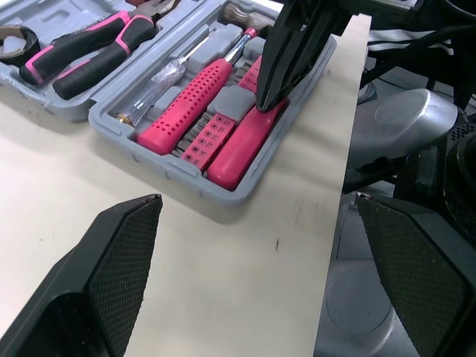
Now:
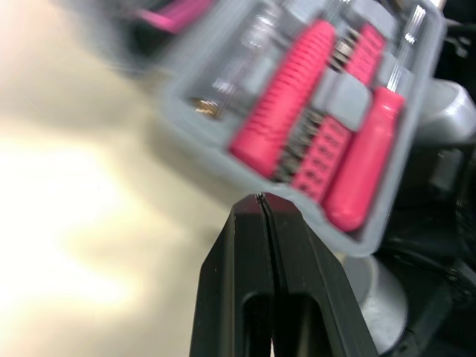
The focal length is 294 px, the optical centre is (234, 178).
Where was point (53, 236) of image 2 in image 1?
[54, 233]
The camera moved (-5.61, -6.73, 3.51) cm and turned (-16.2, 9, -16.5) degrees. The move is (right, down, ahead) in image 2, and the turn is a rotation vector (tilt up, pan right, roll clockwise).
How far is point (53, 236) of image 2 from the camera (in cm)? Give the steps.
Match in image 1: (54, 233)
Lens distortion: small
Corrected for the turn = (54, 233) rotated by (16.2, -9, 16.5) degrees = (-17, 84)
Parallax in y = 84 - 236 = -152 px
Pixels from centre = 84 - 178 = -94 px
Depth = (focal length * move down - pixels from centre * move ahead) / parallax = (294 * (-6.73) - (-94) * 3.51) / (-152) = (-1978.62 - (-329.94)) / (-152) = -1648.68 / (-152) = 10.8 cm
